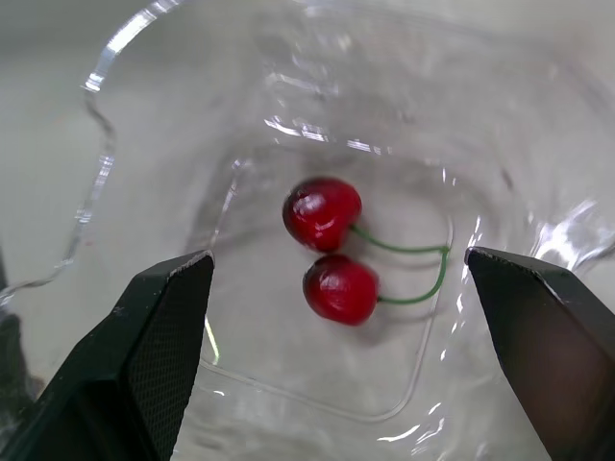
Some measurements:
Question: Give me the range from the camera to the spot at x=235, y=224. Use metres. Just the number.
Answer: 0.171

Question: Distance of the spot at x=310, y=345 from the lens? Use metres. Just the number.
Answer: 0.160

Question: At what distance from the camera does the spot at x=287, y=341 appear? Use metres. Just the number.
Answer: 0.161

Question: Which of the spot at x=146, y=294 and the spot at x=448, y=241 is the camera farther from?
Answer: spot at x=448, y=241

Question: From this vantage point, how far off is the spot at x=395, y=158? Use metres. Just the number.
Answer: 0.168

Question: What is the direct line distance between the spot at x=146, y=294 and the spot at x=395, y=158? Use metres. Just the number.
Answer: 0.128

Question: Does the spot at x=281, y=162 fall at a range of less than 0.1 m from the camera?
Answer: No.

